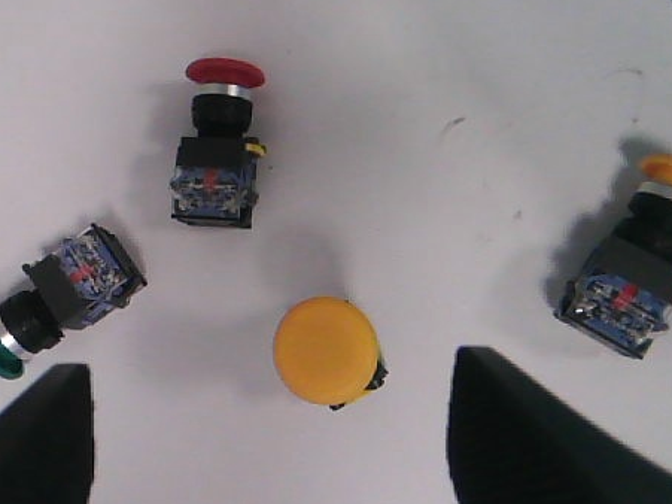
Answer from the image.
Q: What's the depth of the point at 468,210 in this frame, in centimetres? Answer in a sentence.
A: The point at 468,210 lies at roughly 34.8 centimetres from the camera.
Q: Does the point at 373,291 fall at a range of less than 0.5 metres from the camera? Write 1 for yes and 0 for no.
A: 1
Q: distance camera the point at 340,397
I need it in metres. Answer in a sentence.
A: The distance from the camera to the point at 340,397 is 0.264 metres.
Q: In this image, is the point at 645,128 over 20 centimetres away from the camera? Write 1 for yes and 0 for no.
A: 1
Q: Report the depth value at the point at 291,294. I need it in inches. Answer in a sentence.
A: The point at 291,294 appears at a camera distance of 13.9 inches.
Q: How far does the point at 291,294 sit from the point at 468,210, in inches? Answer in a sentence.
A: The estimated distance from the point at 291,294 to the point at 468,210 is 3.7 inches.
